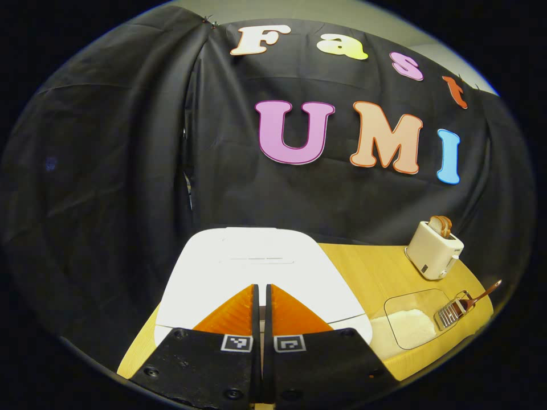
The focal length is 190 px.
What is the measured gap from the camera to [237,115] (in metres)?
0.625

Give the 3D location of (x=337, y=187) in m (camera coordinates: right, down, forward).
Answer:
(0.237, -0.076, 0.647)

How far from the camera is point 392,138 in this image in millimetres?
536

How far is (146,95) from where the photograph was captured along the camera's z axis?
14.97 inches

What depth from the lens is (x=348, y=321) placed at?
12.5 cm

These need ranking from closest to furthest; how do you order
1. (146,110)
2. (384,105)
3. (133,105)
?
(133,105) < (146,110) < (384,105)

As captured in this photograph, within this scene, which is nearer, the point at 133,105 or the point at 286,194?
the point at 133,105

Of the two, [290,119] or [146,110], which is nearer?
[146,110]

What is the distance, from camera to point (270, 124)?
623 millimetres

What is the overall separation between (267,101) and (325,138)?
277 mm

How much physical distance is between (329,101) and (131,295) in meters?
1.072

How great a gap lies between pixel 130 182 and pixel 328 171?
675 millimetres

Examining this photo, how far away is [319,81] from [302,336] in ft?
2.545

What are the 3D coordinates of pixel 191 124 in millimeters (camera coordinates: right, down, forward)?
(-308, -351, 585)

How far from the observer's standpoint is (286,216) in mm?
708

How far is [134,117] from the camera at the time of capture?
0.373 meters

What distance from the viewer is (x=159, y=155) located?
515 mm

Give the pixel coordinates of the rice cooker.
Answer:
[256,267]
